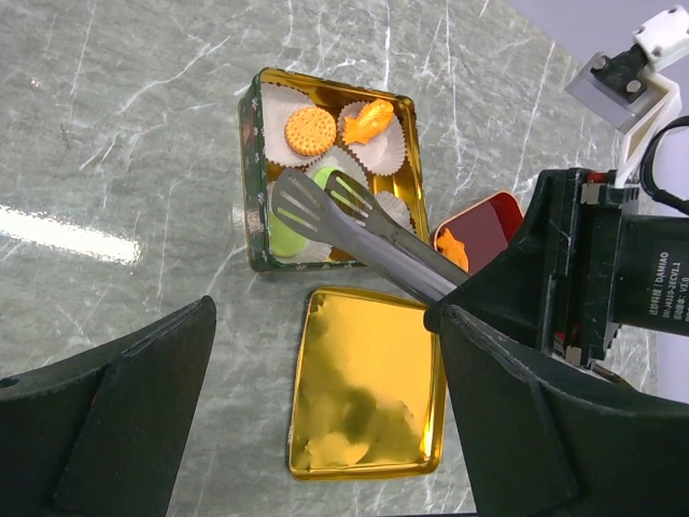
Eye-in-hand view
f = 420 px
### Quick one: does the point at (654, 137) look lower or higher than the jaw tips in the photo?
The point at (654, 137) is higher in the photo.

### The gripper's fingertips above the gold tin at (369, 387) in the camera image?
Yes.

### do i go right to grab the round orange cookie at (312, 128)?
No.

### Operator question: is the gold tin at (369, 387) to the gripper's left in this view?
No.

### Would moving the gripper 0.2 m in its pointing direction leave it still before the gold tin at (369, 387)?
No.

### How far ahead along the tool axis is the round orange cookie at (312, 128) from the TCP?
27 cm from the fingertips.

